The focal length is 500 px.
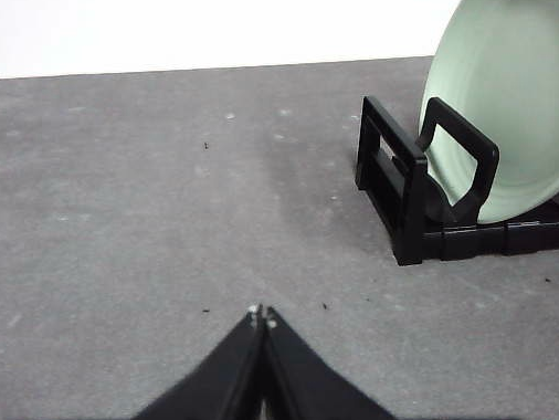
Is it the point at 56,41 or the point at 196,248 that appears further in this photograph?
the point at 56,41

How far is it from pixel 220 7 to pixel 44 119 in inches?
11.23

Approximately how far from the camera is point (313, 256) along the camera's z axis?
0.348 meters

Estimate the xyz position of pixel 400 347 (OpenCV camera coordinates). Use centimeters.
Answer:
(6.7, 7.6, 27.8)

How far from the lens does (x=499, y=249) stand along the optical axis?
349 mm

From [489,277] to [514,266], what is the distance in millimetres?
22

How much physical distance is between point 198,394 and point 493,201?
1.000 feet

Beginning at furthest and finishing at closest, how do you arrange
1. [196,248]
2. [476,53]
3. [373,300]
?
[476,53] → [196,248] → [373,300]

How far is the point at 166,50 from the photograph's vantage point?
28.06 inches

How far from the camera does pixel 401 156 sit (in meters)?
0.328

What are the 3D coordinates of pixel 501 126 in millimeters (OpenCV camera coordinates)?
(162, -61, 377)

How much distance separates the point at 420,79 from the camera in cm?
66.3

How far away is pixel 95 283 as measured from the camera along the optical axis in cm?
32.4

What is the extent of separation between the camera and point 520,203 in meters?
0.320

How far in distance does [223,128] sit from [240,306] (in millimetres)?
280

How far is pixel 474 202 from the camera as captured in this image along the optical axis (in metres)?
0.338

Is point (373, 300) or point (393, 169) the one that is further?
point (393, 169)
